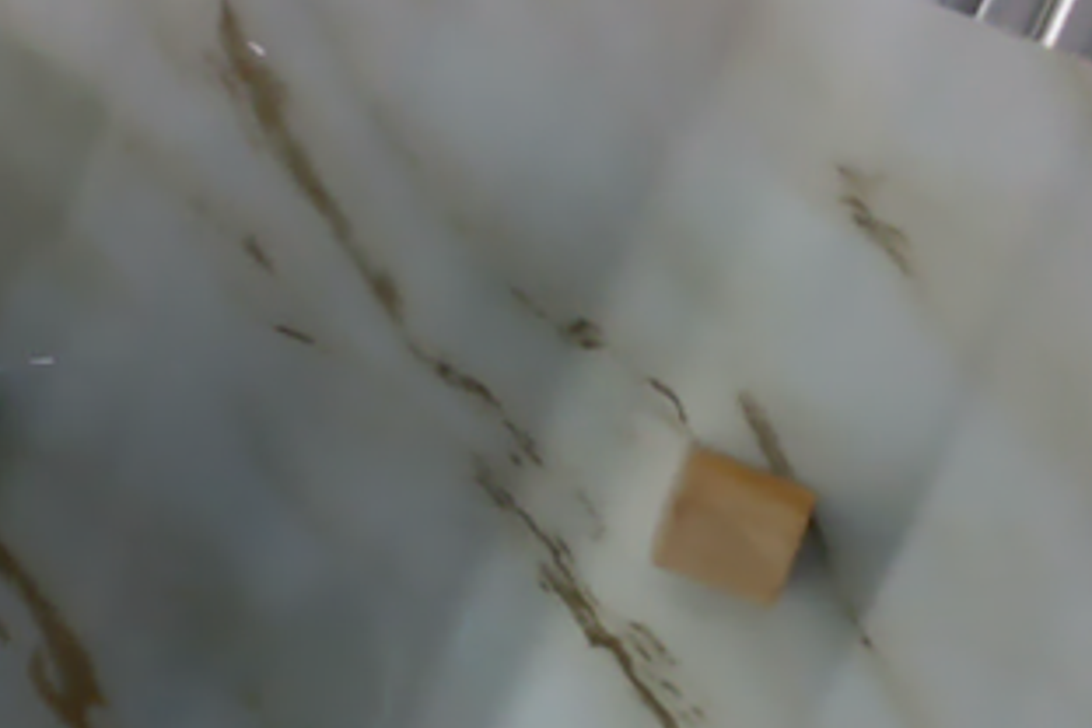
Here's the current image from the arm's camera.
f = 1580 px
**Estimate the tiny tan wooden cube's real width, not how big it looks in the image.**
Approx. 1.3 inches

